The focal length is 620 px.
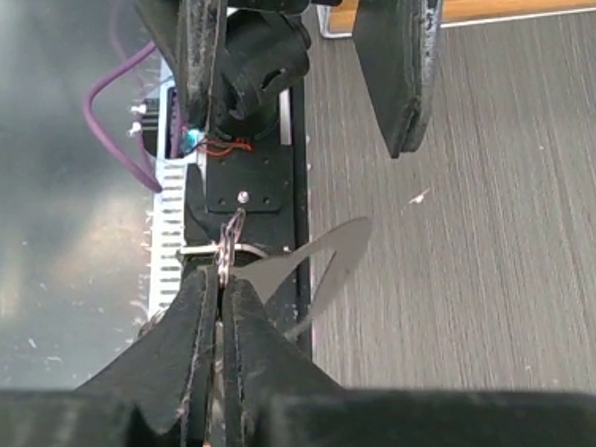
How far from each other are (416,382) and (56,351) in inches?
11.90

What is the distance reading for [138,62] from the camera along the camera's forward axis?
611 mm

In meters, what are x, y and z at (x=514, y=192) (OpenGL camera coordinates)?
(0.193, 0.028, -0.581)

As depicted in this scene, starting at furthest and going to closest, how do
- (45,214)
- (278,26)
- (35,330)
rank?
(45,214) > (35,330) > (278,26)

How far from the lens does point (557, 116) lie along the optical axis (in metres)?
0.609

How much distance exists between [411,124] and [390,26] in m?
0.033

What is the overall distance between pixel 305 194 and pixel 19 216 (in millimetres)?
265

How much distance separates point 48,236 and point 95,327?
0.098 m

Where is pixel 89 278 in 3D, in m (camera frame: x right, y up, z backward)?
(-0.185, -0.049, -0.535)

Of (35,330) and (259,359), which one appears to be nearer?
(259,359)

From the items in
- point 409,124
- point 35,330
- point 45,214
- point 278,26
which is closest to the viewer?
point 409,124

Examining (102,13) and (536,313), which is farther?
(102,13)

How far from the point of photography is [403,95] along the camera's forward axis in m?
0.161

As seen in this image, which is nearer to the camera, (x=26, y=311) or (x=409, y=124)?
(x=409, y=124)

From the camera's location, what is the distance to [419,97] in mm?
159

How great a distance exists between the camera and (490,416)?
0.116ft

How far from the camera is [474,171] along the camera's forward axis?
587 millimetres

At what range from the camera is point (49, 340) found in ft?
1.690

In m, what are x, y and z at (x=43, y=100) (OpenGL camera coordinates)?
(-0.254, 0.123, -0.594)

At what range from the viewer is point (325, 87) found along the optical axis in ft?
2.014

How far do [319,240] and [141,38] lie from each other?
28.1cm

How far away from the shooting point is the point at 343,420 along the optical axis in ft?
0.112

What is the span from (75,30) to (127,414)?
66.1 centimetres
